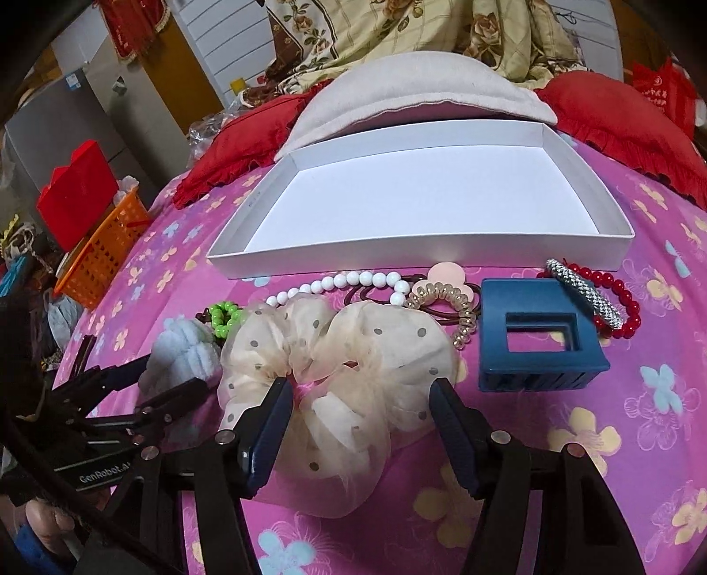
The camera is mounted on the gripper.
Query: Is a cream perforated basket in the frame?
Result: No
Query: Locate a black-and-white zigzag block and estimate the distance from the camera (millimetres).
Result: I can't see the black-and-white zigzag block here.
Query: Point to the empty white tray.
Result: <442, 252>
